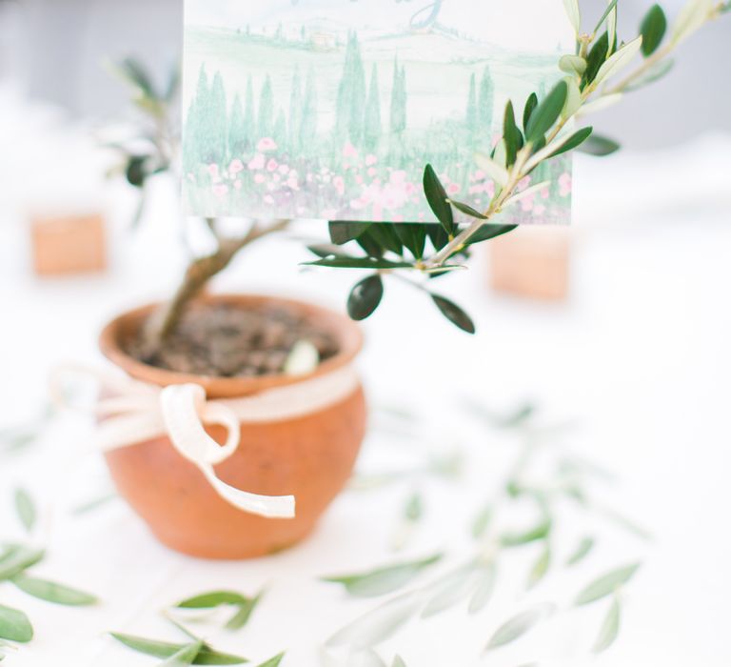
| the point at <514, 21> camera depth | 46.1 cm |
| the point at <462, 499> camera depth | 62.1 cm |
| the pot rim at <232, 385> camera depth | 52.3 cm |
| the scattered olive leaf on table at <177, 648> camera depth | 49.9 cm |
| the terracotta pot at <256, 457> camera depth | 52.9 cm |
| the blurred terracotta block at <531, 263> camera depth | 90.1 cm |
